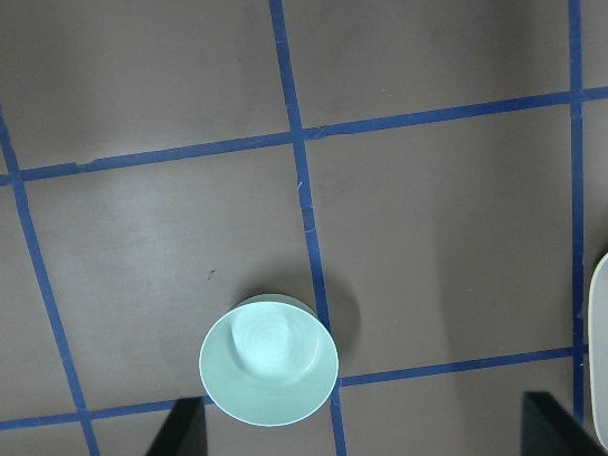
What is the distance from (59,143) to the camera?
445 millimetres

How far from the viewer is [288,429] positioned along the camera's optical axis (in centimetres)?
51.7

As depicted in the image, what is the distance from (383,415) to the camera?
0.510 metres

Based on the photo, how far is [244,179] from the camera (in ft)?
1.473

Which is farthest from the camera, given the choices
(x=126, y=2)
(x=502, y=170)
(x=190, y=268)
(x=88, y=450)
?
(x=88, y=450)

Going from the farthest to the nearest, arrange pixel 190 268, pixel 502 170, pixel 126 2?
pixel 190 268
pixel 502 170
pixel 126 2

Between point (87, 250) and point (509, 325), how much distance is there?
39.3cm

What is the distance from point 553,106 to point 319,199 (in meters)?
0.214

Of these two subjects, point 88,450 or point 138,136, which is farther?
point 88,450

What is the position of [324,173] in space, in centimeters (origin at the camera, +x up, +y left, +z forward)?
(4.7, -1.8, 44.6)

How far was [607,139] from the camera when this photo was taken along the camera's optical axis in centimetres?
43.1

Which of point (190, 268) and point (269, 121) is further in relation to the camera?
point (190, 268)

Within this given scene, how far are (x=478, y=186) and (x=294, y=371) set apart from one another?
242 mm

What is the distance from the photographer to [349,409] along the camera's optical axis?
0.509 m

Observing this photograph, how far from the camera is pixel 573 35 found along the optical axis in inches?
16.09

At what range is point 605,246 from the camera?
1.500 ft

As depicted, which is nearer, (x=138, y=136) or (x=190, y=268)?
(x=138, y=136)

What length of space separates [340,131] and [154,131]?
0.156 m

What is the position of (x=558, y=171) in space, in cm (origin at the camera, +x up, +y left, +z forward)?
(4.9, -22.1, 44.0)

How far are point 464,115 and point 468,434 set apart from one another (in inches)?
12.37

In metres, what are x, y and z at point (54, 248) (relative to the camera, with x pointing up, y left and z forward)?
(-0.018, 0.223, 0.471)

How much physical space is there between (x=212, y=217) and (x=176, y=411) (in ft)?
1.081

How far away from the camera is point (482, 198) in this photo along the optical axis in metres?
0.448
